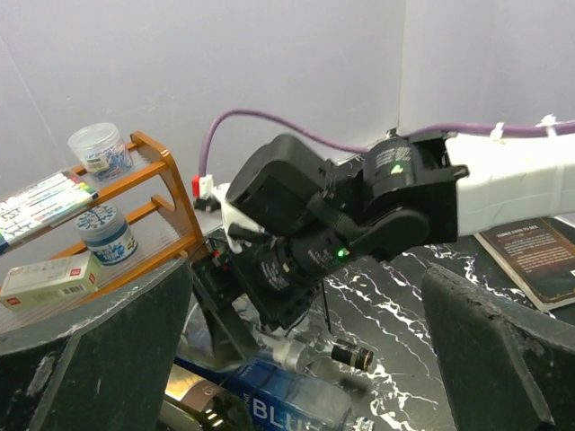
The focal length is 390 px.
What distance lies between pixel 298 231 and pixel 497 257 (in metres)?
0.523

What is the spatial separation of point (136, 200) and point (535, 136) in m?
0.676

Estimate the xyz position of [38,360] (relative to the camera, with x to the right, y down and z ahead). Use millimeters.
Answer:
(-43, 25, 68)

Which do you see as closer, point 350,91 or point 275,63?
point 275,63

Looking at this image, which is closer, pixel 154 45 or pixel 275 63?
pixel 154 45

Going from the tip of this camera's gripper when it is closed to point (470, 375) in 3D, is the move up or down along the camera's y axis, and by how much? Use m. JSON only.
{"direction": "down", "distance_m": 0.023}

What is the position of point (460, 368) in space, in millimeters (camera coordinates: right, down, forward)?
(49, 44, 107)

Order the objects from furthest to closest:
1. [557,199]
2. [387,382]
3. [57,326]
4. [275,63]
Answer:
[275,63] → [387,382] → [557,199] → [57,326]

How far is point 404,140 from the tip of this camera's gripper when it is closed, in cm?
18.0

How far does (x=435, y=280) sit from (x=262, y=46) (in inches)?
28.65

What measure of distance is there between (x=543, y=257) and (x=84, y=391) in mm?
756

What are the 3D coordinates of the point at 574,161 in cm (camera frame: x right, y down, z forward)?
(18.0, -3.4, 23.2)

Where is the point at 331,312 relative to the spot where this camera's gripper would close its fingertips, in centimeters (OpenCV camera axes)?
(6.9, 14.5, 50.1)

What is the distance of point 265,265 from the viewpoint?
34.8 centimetres

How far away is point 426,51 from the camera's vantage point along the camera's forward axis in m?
0.888

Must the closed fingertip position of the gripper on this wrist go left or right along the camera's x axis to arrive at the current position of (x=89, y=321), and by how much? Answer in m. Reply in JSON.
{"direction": "left", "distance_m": 0.050}

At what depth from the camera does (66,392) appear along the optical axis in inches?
2.99

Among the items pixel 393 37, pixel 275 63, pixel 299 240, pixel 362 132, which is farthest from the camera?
pixel 362 132

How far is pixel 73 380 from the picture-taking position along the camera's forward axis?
0.256 ft

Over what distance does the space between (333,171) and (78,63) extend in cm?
51.2

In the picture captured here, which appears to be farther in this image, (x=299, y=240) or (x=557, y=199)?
(x=299, y=240)

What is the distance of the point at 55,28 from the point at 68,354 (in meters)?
0.650

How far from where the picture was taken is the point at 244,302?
395 mm

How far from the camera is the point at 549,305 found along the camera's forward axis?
0.585 metres

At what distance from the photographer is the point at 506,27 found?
70.4 centimetres

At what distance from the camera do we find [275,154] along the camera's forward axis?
266mm

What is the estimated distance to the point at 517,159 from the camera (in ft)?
0.797
